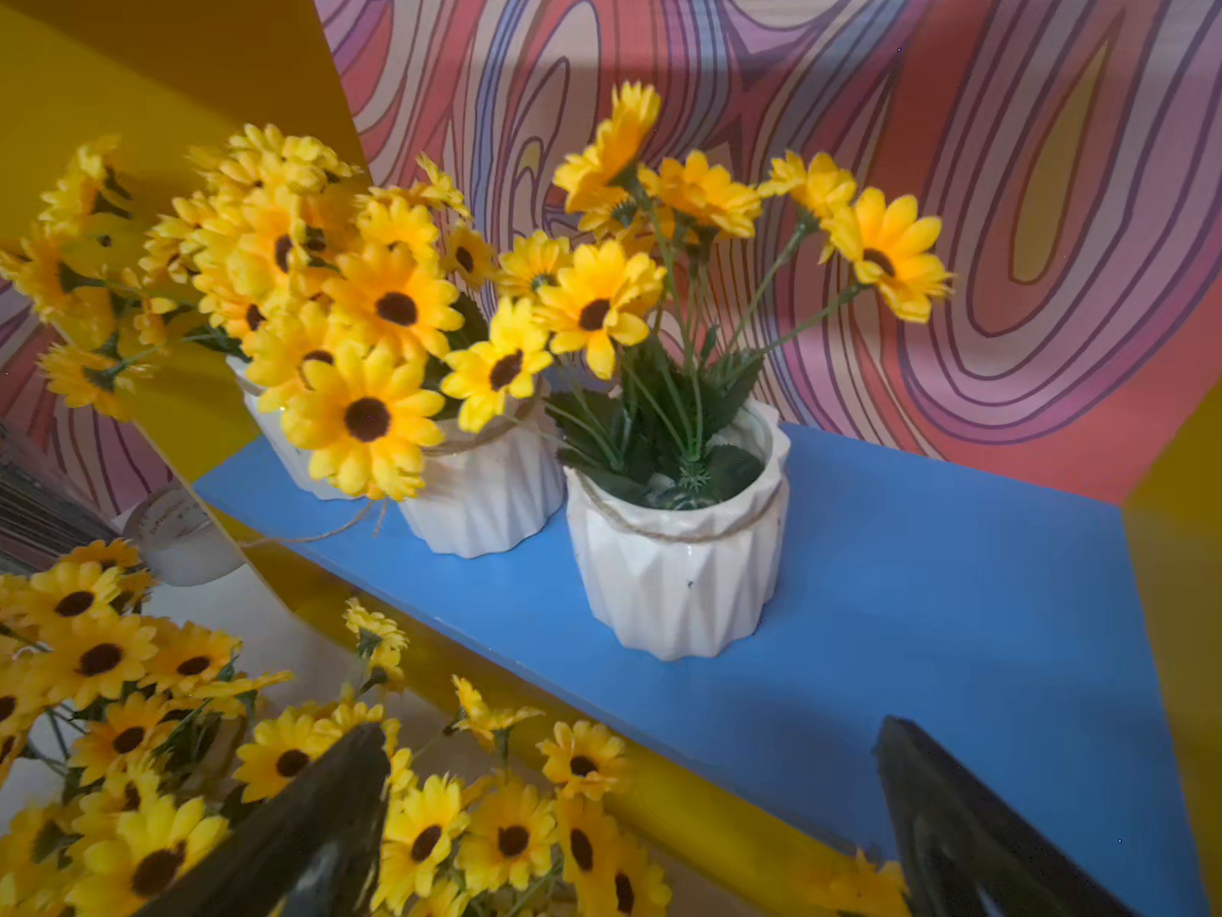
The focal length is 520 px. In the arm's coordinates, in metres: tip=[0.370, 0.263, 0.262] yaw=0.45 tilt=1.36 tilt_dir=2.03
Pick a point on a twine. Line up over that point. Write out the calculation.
Twine: pixel (607, 512)
Spot straight below the gripper: (649, 914)
Gap right in the image ≈ -0.012 m
Gap up in the image ≈ 0.087 m
Image right, in the arm's axes = (cos(yaw), sin(yaw)) = (cos(0.45), sin(0.45)) = (0.900, 0.435)
Image up, in the arm's axes = (-sin(yaw), cos(yaw)) = (-0.435, 0.900)
Move = gap right × image right + gap up × image up = -0.012 × (0.900, 0.435) + 0.087 × (-0.435, 0.900) = (-0.049, 0.073) m
Goal = tip + move = (0.370, 0.263) + (-0.049, 0.073) = (0.321, 0.336) m
Distance to move = √((-0.049)² + 0.073²) = 0.088 m
Lined up before the move (within 0.02 m)? 0.088 ≥ 0.02, so no
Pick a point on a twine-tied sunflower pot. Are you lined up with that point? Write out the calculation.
Twine-tied sunflower pot: pixel (678, 574)
Spot straight below the gripper: (649, 914)
Gap right in the image ≈ 0.012 m
Gap up in the image ≈ 0.080 m
Image right, in the arm's axes = (cos(yaw), sin(yaw)) = (cos(0.45), sin(0.45)) = (0.900, 0.435)
Image up, in the arm's axes = (-sin(yaw), cos(yaw)) = (-0.435, 0.900)
Move = gap right × image right + gap up × image up = 0.012 × (0.900, 0.435) + 0.080 × (-0.435, 0.900) = (-0.024, 0.077) m
Goal = tip + move = (0.370, 0.263) + (-0.024, 0.077) = (0.346, 0.340) m
Distance to move = √((-0.024)² + 0.077²) = 0.081 m
Lined up (within 0.02 m)? 0.081 ≥ 0.02, so no
